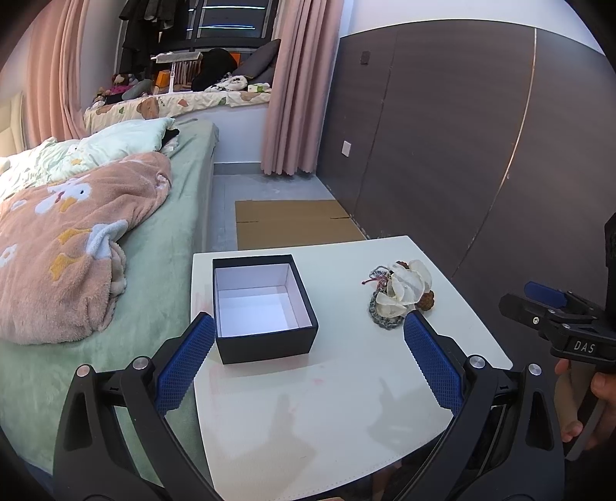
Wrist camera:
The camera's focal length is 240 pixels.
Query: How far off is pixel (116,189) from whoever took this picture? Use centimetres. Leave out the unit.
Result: 38
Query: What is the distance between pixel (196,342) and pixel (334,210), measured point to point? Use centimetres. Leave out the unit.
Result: 146
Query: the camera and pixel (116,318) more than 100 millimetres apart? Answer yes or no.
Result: yes
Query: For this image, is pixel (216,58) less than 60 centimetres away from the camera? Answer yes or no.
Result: no
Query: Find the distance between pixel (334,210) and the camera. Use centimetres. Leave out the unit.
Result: 151
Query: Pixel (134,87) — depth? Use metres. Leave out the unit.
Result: 1.36
